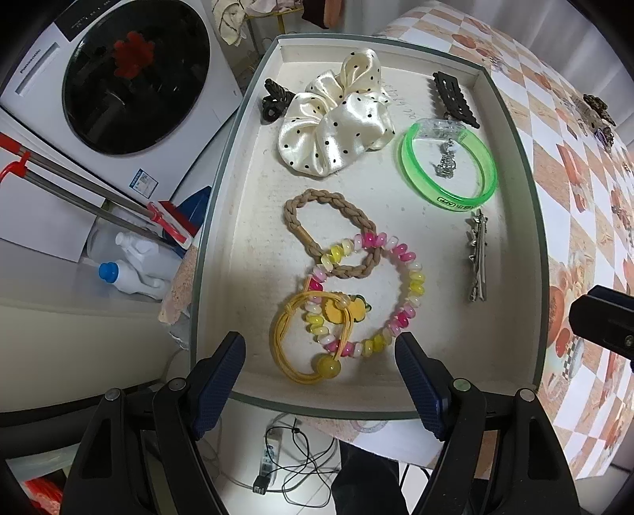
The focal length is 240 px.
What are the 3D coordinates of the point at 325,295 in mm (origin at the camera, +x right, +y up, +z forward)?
(3, -13, 134)

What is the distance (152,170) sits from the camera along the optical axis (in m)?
0.608

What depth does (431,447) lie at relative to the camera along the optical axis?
126mm

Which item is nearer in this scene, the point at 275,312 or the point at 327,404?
the point at 327,404

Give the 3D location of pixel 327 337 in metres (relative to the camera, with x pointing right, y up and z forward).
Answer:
(0.004, -0.038, 0.137)

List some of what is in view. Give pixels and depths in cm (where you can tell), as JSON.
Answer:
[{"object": "brown braided tie", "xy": [328, 234]}, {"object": "washing machine", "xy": [118, 79]}, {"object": "cream dotted scrunchie", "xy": [337, 118], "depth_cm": 12.3}, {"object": "black snap clip", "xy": [454, 99], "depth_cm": 15.2}, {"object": "green bangle", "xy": [447, 174]}, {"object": "yellow hair tie", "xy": [305, 340]}]

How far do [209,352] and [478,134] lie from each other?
0.267m

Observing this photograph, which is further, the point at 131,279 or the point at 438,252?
the point at 131,279

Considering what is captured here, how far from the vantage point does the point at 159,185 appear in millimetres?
673

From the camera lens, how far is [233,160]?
0.138 meters

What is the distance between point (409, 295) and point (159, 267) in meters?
0.730

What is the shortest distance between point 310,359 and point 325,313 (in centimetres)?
2.9

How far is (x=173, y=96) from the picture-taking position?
50.4cm

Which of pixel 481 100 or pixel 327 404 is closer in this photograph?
pixel 327 404

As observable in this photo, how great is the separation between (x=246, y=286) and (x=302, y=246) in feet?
0.142

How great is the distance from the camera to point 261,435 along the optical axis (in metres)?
0.651

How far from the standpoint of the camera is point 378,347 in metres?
0.134

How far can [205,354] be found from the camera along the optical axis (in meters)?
0.123
